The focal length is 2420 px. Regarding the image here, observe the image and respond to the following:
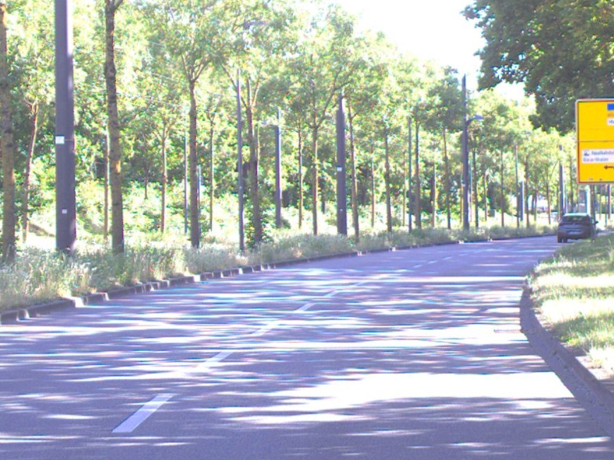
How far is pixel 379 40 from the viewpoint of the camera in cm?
7826

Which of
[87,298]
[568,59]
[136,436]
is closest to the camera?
[136,436]

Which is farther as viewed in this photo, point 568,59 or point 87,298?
point 568,59

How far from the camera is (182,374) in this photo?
823 inches

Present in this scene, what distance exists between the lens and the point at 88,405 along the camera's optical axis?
1775 cm

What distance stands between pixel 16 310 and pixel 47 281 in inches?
108

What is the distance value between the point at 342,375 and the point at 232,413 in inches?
152

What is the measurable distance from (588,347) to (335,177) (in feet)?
184

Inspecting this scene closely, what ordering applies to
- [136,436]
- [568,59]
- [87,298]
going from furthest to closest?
[568,59], [87,298], [136,436]

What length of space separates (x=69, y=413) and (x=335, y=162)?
61.6m

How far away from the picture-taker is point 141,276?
4075 cm

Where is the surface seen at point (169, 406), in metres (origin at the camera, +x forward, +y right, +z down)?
(17.62, -1.00, 1.27)

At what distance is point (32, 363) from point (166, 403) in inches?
176

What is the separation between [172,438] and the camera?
15.2 metres

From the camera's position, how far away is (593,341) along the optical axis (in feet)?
75.7

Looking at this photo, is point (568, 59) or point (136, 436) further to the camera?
point (568, 59)

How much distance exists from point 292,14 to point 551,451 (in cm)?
4086

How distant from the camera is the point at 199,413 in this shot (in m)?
16.9

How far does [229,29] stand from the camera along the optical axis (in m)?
53.7

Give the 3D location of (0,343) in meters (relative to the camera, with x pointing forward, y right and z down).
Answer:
(25.46, -3.22, 1.18)

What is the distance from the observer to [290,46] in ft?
211

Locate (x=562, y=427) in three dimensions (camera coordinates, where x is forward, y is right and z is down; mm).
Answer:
(15890, 1681, 1290)
